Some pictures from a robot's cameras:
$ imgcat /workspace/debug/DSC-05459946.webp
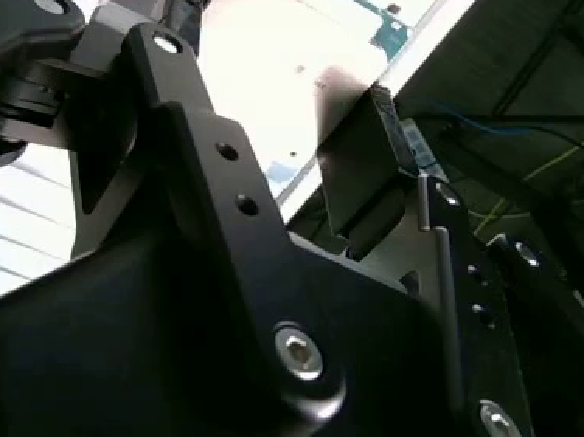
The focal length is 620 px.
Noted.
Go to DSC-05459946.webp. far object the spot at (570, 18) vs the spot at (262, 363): the spot at (570, 18)
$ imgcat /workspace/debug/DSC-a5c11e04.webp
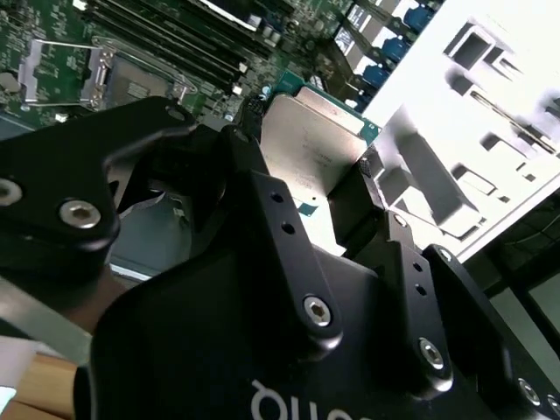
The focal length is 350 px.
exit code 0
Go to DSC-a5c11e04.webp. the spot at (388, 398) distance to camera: 6.9cm
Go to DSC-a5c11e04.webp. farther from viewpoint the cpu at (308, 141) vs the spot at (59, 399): the spot at (59, 399)
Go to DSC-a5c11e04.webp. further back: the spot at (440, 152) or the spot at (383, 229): the spot at (440, 152)
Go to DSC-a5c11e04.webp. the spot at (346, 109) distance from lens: 13.7cm
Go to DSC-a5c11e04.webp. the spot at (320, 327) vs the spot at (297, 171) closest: the spot at (320, 327)
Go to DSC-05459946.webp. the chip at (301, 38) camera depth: 14.1cm
